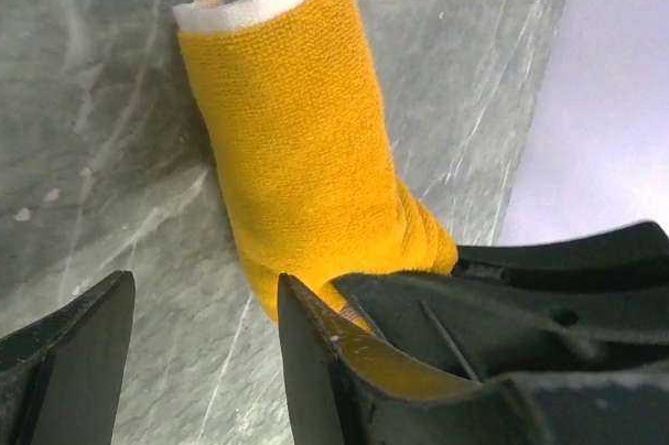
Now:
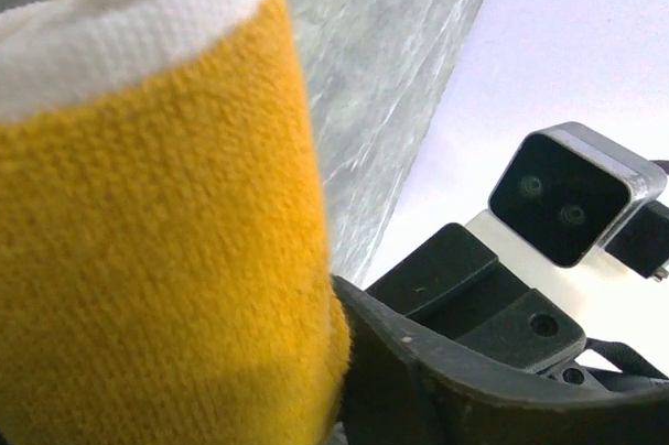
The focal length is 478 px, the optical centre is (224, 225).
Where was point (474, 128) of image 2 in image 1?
[587, 104]
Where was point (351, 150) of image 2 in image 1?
[440, 167]
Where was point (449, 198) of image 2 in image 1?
[571, 178]
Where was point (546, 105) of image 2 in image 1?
[668, 67]
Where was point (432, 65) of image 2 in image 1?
[518, 66]
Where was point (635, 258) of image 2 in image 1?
moved
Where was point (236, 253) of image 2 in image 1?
moved
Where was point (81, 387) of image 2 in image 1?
moved
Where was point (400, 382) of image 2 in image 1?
on the gripper
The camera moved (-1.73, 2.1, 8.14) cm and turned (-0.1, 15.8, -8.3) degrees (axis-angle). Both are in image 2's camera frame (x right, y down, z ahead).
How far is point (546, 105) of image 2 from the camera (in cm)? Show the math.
Same point in image 1: (668, 67)
Lens distortion: small
With the camera's turn undone = (668, 67) rotated by (0.1, -15.8, 8.3) degrees = (483, 140)
Parallax in x = 483 - 546 = -63 px
Pixels from centre = 483 - 224 = 259 px
Depth = (focal length · move right - pixels from centre · move ahead) / parallax = (478 · (-1.73) - 259 · 8.14) / (-63) = (-826.94 - 2108.26) / (-63) = -2935.2 / (-63) = 46.6 cm
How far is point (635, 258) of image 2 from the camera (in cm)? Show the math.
Same point in image 1: it moved, so can't triangulate
Estimated depth ≈ 16.6 cm
